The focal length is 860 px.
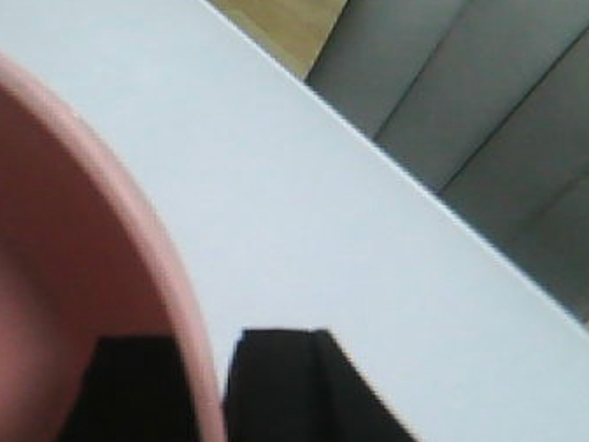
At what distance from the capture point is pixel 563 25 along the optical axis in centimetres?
107.4

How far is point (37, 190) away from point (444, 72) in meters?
1.01

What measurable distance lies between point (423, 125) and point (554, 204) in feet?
0.62

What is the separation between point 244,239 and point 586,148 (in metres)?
0.65

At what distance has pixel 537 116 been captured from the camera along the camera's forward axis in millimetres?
1088

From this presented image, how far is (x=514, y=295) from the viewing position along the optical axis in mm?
625

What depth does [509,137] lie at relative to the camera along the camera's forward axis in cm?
111.0

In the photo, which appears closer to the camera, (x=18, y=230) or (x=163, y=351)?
(x=163, y=351)

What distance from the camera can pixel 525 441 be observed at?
509mm

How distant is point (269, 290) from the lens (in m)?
0.49

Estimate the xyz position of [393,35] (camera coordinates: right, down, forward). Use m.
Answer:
(0.121, -0.228, 1.071)

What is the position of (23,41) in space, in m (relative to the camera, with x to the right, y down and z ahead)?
(-0.179, -0.119, 0.552)

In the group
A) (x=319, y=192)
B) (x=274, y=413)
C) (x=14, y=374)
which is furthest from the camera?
(x=319, y=192)

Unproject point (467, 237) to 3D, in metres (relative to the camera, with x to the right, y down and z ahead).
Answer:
(0.125, 0.011, 0.655)

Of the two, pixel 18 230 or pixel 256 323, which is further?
pixel 256 323

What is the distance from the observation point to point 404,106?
1131 millimetres

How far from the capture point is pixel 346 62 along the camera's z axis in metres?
1.08

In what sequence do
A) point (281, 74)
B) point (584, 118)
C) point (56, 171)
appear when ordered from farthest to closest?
1. point (584, 118)
2. point (281, 74)
3. point (56, 171)

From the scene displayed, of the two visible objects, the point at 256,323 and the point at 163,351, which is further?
the point at 256,323

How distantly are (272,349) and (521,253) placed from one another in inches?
39.26

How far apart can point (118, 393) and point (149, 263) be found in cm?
1.5

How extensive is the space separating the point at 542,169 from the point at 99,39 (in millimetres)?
644

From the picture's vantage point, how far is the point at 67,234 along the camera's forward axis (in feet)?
0.45
